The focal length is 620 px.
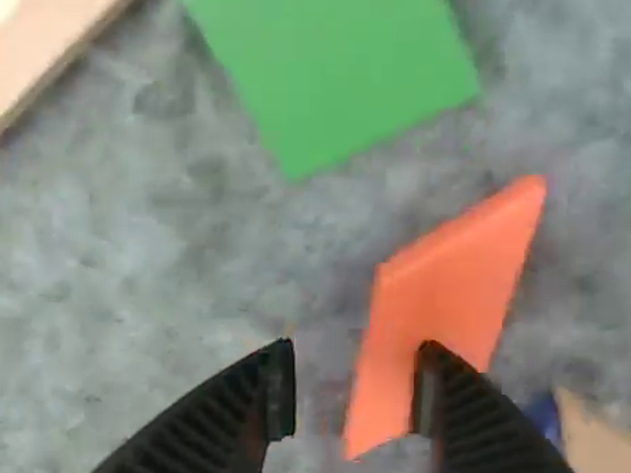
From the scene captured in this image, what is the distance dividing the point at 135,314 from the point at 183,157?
3.9 centimetres

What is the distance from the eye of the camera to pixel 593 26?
0.101m

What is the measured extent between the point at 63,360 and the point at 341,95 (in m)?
0.091

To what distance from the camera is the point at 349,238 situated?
4.81 inches

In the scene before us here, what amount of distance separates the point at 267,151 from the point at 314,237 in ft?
0.063

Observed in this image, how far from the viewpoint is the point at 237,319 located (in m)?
0.133

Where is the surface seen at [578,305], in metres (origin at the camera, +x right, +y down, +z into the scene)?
(0.053, 0.014, 0.122)

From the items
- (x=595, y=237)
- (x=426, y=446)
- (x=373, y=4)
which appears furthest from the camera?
(x=426, y=446)

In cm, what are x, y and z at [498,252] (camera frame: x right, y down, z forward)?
(3.3, 0.3, 11.2)

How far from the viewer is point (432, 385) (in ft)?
0.375

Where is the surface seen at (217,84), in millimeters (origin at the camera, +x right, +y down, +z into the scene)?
(-17, -27, 113)

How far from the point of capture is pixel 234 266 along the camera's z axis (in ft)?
0.420

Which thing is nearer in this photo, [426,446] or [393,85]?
[393,85]

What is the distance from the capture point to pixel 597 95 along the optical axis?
105mm

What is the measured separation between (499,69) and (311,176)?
38 mm

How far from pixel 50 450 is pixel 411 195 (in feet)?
0.367

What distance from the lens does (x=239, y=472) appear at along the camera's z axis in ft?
0.316

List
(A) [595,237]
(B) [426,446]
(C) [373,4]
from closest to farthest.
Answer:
(C) [373,4], (A) [595,237], (B) [426,446]

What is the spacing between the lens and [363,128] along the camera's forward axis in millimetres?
103

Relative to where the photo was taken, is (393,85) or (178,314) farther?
(178,314)

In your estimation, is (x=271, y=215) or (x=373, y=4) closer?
(x=373, y=4)

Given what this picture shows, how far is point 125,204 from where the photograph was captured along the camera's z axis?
12.5 centimetres

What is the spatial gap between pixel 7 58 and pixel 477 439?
9.8cm
